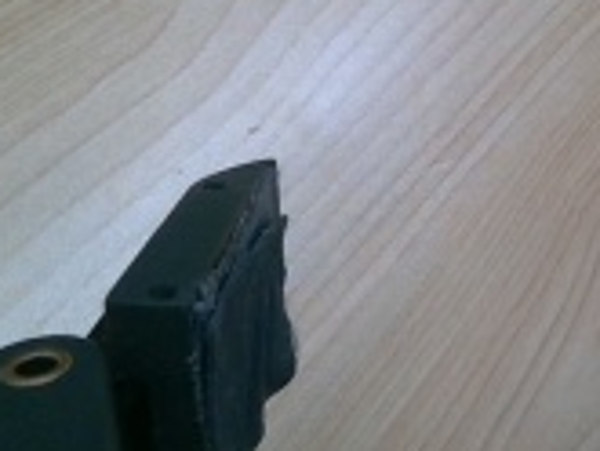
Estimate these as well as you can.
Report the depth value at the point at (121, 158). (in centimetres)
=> Roughly 17.8 centimetres from the viewpoint.
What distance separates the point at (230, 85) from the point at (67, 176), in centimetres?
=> ~4.2 centimetres
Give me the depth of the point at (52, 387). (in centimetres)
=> Depth: 7.0 centimetres.
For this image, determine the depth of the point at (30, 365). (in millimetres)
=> The depth is 74 millimetres.
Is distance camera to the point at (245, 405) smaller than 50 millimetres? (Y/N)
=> N
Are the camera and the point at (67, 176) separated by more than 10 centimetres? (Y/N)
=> Y
